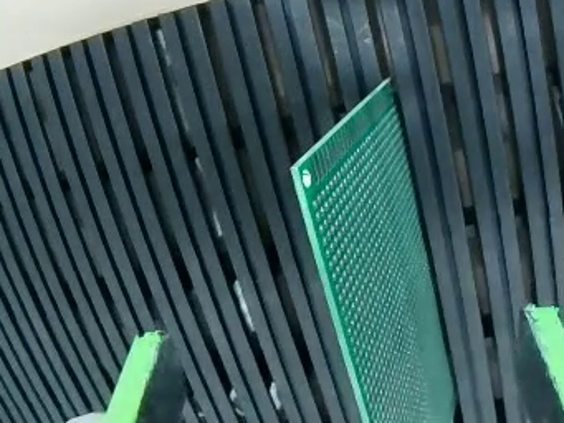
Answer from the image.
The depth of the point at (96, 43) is 17 centimetres.
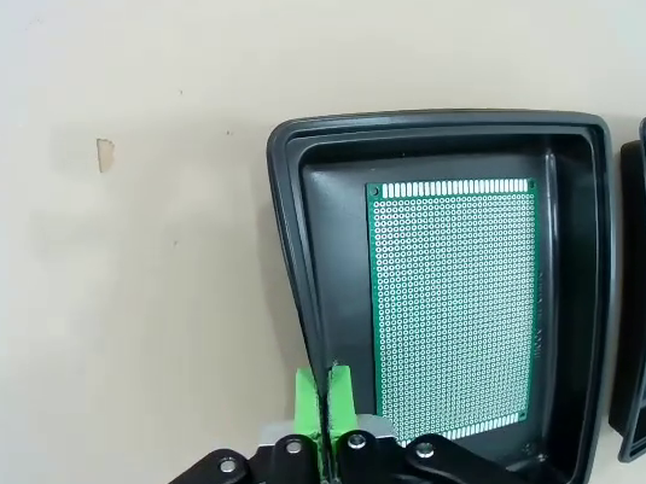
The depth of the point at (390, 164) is 16 centimetres.
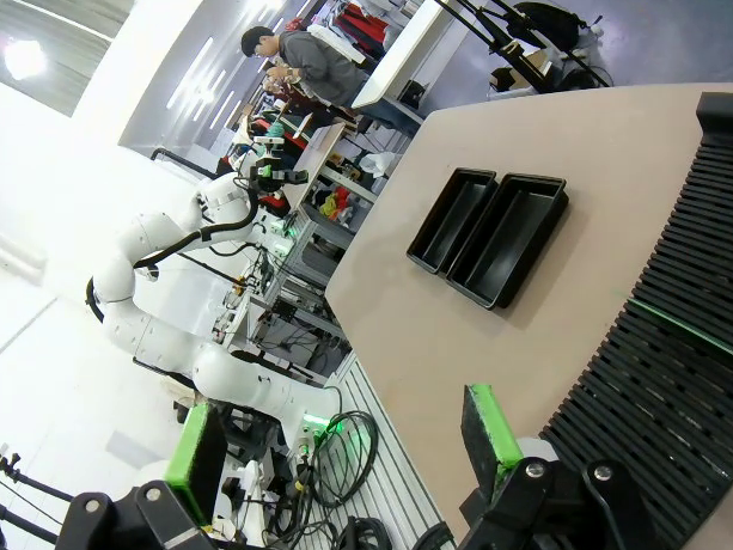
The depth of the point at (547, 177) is 52 centimetres.
